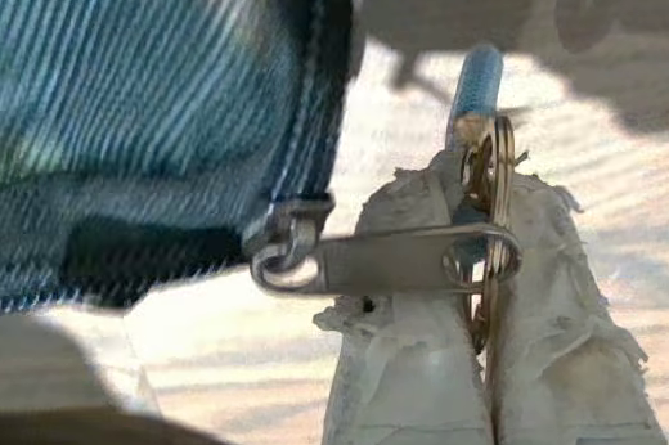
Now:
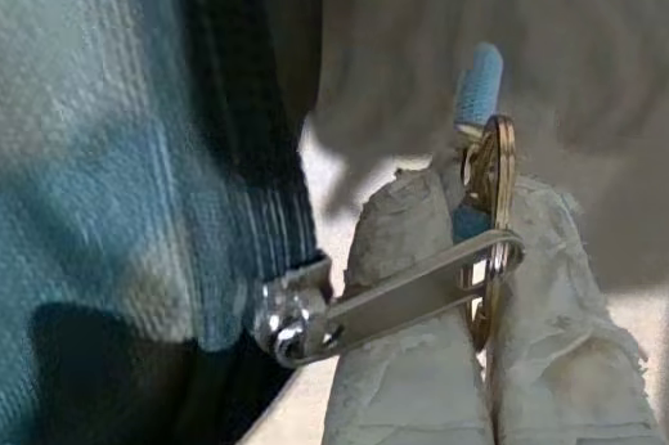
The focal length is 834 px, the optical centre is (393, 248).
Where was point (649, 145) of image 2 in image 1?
out of view
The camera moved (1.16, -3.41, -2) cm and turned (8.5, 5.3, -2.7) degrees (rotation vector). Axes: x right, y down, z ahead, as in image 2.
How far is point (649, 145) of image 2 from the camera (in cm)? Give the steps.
In image 1: out of view, so can't triangulate
Depth ≈ 27.9 cm
